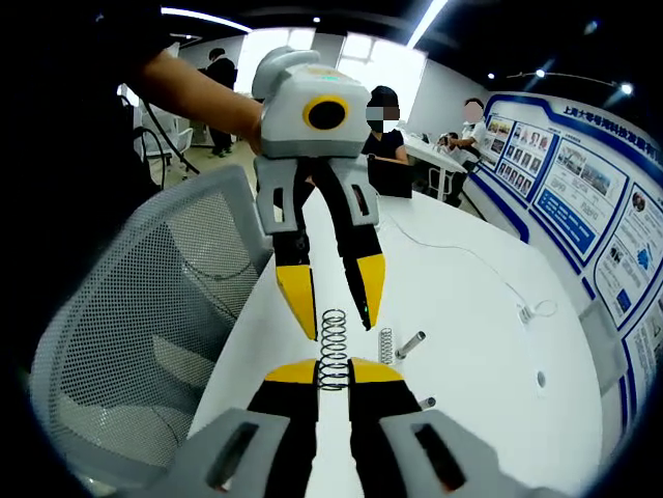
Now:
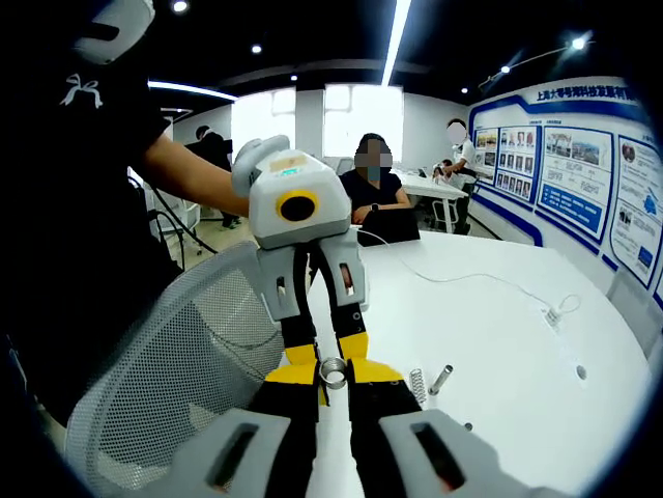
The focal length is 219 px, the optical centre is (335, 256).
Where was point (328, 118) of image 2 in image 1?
[343, 65]
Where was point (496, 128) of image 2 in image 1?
[513, 120]
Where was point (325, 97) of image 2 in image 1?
[345, 44]
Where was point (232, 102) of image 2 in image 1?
[246, 33]
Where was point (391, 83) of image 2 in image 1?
[416, 47]
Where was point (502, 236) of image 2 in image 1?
[490, 220]
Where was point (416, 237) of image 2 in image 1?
[408, 195]
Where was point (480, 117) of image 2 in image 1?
[499, 105]
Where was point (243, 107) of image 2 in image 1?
[256, 40]
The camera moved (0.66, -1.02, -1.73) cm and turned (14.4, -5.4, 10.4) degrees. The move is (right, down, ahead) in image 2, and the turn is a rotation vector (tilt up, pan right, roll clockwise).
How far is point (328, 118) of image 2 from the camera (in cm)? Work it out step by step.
In image 1: (343, 65)
Lens distortion: too large to triangulate
Estimated depth: about 391.3 cm
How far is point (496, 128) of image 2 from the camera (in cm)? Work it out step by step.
In image 1: (513, 120)
Lens distortion: too large to triangulate
Estimated depth: about 240.9 cm
